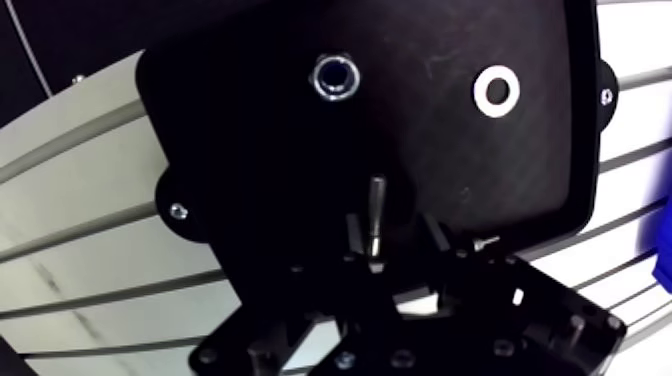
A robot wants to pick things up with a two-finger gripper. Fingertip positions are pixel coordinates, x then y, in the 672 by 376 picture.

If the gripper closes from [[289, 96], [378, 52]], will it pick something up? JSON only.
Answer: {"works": true}

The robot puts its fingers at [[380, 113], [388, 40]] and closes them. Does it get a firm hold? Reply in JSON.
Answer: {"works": false, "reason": "misses"}

